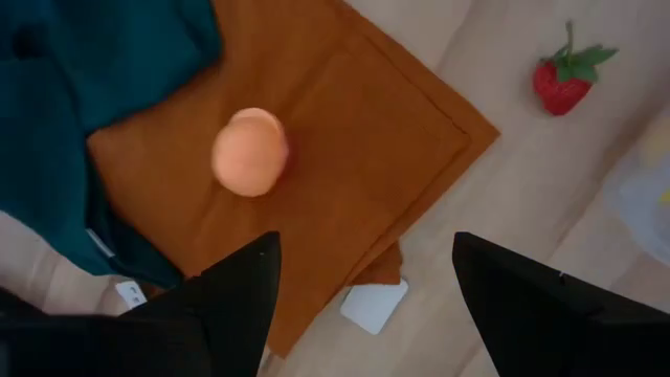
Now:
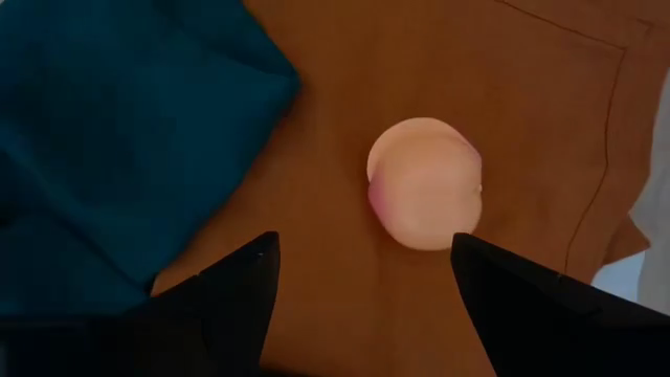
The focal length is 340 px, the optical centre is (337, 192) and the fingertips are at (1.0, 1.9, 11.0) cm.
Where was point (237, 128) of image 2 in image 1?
[168, 67]
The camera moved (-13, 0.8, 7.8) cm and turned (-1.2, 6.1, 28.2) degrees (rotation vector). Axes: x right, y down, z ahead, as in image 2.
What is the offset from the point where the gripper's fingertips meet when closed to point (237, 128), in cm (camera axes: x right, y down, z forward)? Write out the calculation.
In image 1: (168, 67)
Lens distortion: small
Corrected for the turn = (168, 67) rotated by (1.2, -6.1, -28.2) degrees = (75, 161)
Parallax in x = 75 - 237 = -162 px
Pixels from centre = 75 - 337 = -262 px
Depth = (focal length * move right - pixels from centre * move ahead) / parallax = (340 * (-13) - (-262) * 7.8) / (-162) = (-4420 - (-2043.6)) / (-162) = -2376.4 / (-162) = 14.7 cm
Right of the camera = (x - centre x) * depth / focal length = (237 - 337) * 14.7 / 340 = -4.3 cm
Down from the camera = (y - centre y) * depth / focal length = (128 - 192) * 14.7 / 340 = -2.8 cm
From the fingertips = (right, down, depth) - fingertips = (-4.3, -2.8, 14.7) - (1.0, 1.9, 11.0) = (-5.3, -4.7, 3.7) cm
If I closed now, would that point be between the fingertips? no
